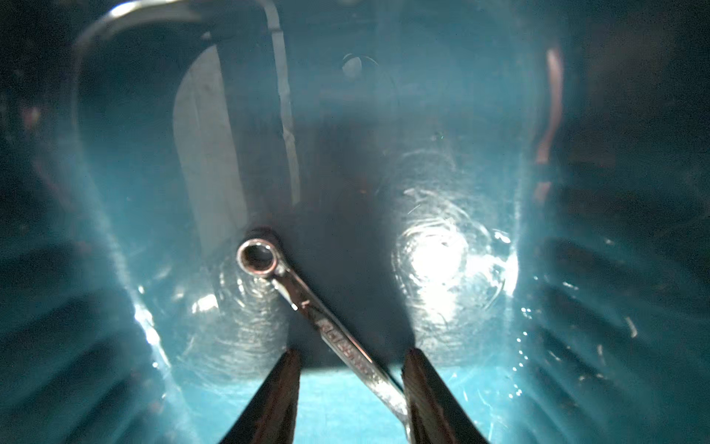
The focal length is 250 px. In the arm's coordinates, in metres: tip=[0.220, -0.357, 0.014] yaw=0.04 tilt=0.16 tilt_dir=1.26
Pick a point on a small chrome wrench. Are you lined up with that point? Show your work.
Small chrome wrench: at (326, 326)
Where the gripper would land: (353, 360)
Error right in the picture ≈ -0.009 m
Error up in the picture ≈ 0.015 m
Picture right, in the arm's axes = (cos(yaw), sin(yaw)) = (cos(0.04), sin(0.04)) = (0.999, 0.040)
Picture up, in the arm's axes = (-sin(yaw), cos(yaw)) = (-0.040, 0.999)
Move = error right * picture right + error up * picture up = -0.009 * (0.999, 0.040) + 0.015 * (-0.040, 0.999) = (-0.010, 0.015) m
Goal = tip + move = (0.220, -0.357) + (-0.010, 0.015) = (0.210, -0.342) m
Length of the move = sqrt((-0.010)^2 + 0.015^2) = 0.018 m
Lined up (within 0.02 m)? 0.018 < 0.02, so yes
